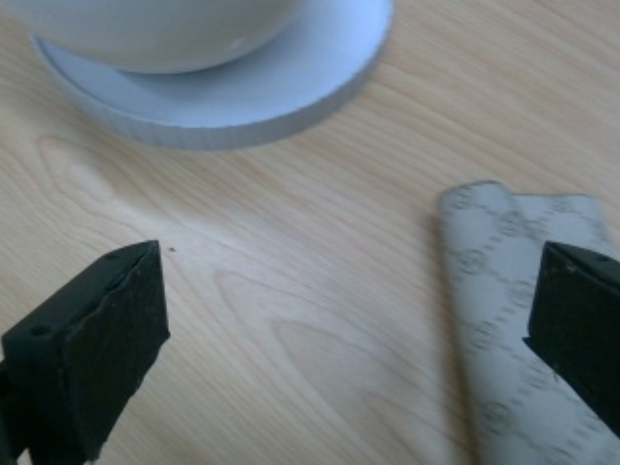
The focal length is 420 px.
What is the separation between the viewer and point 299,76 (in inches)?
7.08

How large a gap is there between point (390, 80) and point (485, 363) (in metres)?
0.133

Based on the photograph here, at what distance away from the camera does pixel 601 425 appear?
0.395 feet

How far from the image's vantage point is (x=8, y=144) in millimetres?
174

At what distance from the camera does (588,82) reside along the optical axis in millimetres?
206

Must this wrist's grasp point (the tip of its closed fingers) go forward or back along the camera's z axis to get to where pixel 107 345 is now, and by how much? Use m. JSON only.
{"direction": "back", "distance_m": 0.043}

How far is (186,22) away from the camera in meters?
0.124

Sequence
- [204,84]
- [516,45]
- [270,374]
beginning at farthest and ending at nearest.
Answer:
[516,45] > [204,84] > [270,374]

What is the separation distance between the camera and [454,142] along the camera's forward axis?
0.187 m

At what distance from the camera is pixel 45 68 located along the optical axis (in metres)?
0.190

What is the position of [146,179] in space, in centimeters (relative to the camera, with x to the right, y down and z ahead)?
(-6.6, -2.2, 17.1)

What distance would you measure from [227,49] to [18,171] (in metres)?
0.101

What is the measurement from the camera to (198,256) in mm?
160

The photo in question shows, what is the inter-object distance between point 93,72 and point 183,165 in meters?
0.054

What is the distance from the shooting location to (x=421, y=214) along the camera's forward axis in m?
0.173

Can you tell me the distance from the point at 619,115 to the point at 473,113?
0.072m

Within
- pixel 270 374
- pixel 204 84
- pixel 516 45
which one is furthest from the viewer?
pixel 516 45

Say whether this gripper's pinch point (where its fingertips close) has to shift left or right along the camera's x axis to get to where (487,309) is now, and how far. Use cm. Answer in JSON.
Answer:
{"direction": "right", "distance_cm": 4.8}

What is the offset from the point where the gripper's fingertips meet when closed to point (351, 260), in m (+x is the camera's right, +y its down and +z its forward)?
(0.007, 0.004, 0.051)

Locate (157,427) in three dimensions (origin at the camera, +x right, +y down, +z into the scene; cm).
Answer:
(-4.9, 6.3, 13.6)

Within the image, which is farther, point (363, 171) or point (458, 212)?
point (363, 171)

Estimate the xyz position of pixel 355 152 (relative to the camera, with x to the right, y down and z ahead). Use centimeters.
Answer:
(2.0, -3.5, 18.2)

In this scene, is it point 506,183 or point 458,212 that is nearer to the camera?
point 458,212

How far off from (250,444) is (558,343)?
0.099 metres

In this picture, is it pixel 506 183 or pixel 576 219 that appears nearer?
pixel 576 219

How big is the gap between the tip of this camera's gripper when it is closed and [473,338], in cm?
5.6

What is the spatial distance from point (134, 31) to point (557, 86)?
7.49 inches
